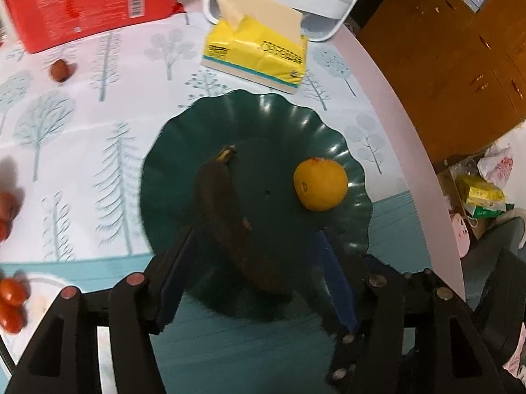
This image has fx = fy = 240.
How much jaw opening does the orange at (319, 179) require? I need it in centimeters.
5.4

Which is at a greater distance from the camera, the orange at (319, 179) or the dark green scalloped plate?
dark green scalloped plate

